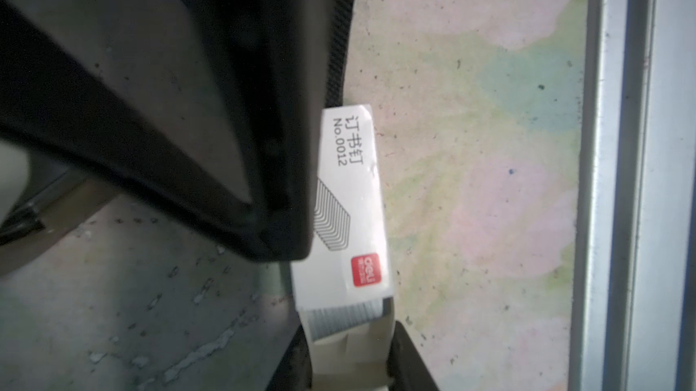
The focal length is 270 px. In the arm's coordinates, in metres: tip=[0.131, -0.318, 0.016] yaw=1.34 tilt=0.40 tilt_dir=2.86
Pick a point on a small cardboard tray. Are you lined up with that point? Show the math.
Small cardboard tray: pixel (349, 361)
Spot straight below the gripper: (346, 334)
Error right in the image ≈ 0.001 m
Error up in the image ≈ -0.005 m
Image right, in the arm's axes = (cos(yaw), sin(yaw)) = (cos(1.34), sin(1.34)) = (0.229, 0.973)
Image up, in the arm's axes = (-sin(yaw), cos(yaw)) = (-0.973, 0.229)
Move = error right * image right + error up * image up = 0.001 * (0.229, 0.973) + (-0.005) * (-0.973, 0.229) = (0.005, 0.000) m
Target = tip + move = (0.131, -0.318) + (0.005, 0.000) = (0.136, -0.318) m
Length of the move = sqrt(0.005^2 + 0.000^2) = 0.005 m
Lined up (within 0.02 m)? 0.005 < 0.02, so yes
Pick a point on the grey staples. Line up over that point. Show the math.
Grey staples: pixel (344, 315)
Spot straight below the gripper: (346, 334)
Error right in the image ≈ 0.000 m
Error up in the image ≈ 0.010 m
Image right, in the arm's axes = (cos(yaw), sin(yaw)) = (cos(1.34), sin(1.34)) = (0.229, 0.973)
Image up, in the arm's axes = (-sin(yaw), cos(yaw)) = (-0.973, 0.229)
Move = error right * image right + error up * image up = 0.000 * (0.229, 0.973) + 0.010 * (-0.973, 0.229) = (-0.010, 0.002) m
Target = tip + move = (0.131, -0.318) + (-0.010, 0.002) = (0.121, -0.316) m
Length of the move = sqrt((-0.010)^2 + 0.002^2) = 0.010 m
Lined up before moving (within 0.02 m)? 0.010 < 0.02, so yes
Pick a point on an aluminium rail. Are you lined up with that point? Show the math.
Aluminium rail: pixel (646, 163)
Spot straight below the gripper: (346, 334)
Error right in the image ≈ 0.113 m
Error up in the image ≈ 0.053 m
Image right, in the arm's axes = (cos(yaw), sin(yaw)) = (cos(1.34), sin(1.34)) = (0.229, 0.973)
Image up, in the arm's axes = (-sin(yaw), cos(yaw)) = (-0.973, 0.229)
Move = error right * image right + error up * image up = 0.113 * (0.229, 0.973) + 0.053 * (-0.973, 0.229) = (-0.026, 0.122) m
Target = tip + move = (0.131, -0.318) + (-0.026, 0.122) = (0.105, -0.196) m
Length of the move = sqrt((-0.026)^2 + 0.122^2) = 0.125 m
Lined up (within 0.02 m)? 0.125 >= 0.02, so no
